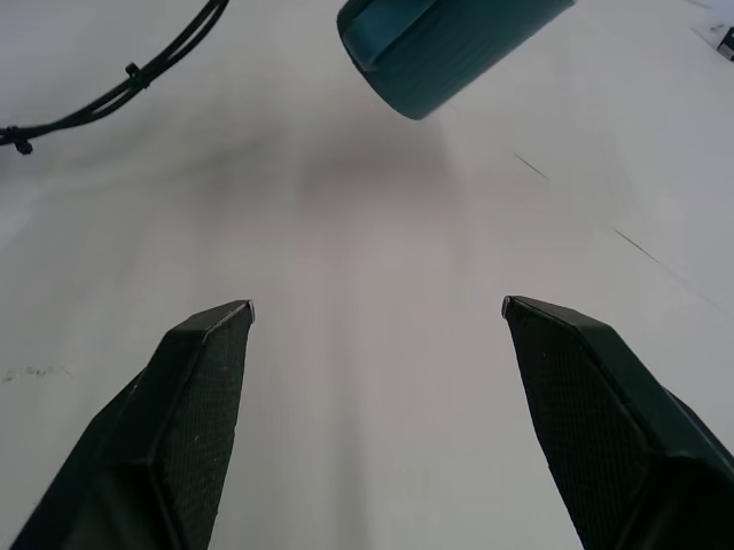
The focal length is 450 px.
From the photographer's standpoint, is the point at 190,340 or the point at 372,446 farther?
the point at 372,446

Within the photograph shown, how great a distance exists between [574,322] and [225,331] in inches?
2.39

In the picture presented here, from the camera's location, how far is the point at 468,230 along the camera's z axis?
0.274 metres

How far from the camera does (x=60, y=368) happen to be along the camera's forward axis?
21.8 cm

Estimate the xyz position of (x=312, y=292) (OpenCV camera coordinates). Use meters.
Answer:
(-0.026, 0.010, 0.243)

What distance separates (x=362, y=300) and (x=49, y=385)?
0.157m

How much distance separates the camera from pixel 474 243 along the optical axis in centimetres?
26.9

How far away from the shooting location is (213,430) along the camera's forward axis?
0.074 metres

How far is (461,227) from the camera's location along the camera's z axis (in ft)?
0.899

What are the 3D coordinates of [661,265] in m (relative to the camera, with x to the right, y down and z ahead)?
(0.179, -0.005, 0.267)

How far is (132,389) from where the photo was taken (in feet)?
0.208

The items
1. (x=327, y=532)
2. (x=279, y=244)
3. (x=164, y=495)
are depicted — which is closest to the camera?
(x=164, y=495)

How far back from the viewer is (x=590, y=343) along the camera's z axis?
70 millimetres

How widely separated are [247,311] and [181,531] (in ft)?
0.149

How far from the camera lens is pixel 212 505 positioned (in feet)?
0.237

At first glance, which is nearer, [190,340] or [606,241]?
[190,340]

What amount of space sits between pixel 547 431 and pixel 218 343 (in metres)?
0.060

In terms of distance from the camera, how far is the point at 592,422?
0.220 feet

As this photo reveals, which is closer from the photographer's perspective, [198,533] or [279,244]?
[198,533]

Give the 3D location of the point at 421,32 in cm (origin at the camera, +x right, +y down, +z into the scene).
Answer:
(2.5, -9.9, 18.4)

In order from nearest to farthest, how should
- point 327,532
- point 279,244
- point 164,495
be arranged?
point 164,495 → point 327,532 → point 279,244

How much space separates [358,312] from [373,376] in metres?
0.036

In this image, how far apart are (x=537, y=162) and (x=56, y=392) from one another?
0.311 meters
